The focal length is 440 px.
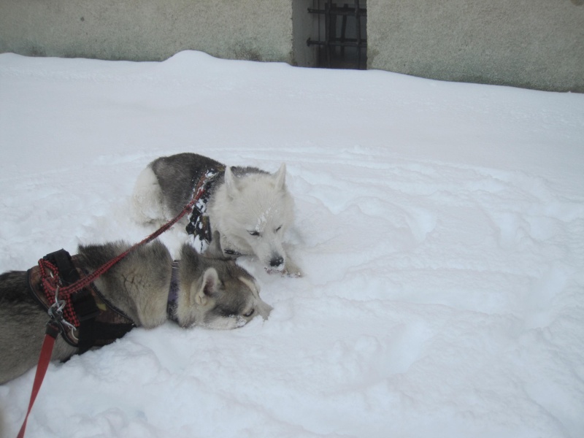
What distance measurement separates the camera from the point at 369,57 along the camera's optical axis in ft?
23.9

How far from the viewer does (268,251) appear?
315cm

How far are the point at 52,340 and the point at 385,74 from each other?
615 cm

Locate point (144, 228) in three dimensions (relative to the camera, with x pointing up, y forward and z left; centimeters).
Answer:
(-9, 385, 128)

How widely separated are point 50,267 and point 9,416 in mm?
714

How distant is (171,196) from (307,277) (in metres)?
1.51

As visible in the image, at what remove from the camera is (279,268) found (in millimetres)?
3102

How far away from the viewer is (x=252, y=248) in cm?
337

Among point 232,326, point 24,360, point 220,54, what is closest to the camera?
point 24,360

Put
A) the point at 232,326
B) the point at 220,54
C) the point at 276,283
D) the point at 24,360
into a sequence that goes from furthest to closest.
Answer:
the point at 220,54 → the point at 276,283 → the point at 232,326 → the point at 24,360

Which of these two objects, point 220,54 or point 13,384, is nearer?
point 13,384

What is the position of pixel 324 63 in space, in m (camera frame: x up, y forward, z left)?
(3.14, 8.98, -0.66)

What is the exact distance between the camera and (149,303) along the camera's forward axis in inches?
102

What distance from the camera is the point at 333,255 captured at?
3.34 meters

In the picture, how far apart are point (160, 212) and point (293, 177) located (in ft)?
4.36

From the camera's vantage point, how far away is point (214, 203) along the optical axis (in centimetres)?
358

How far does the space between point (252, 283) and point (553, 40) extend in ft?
19.6

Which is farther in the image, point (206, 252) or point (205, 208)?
point (205, 208)

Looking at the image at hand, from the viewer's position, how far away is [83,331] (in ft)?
7.84

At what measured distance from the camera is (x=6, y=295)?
225cm

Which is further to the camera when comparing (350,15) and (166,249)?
(350,15)

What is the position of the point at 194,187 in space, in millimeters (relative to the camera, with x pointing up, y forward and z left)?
(268, 3832, 841)

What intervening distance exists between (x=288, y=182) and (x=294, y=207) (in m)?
0.84
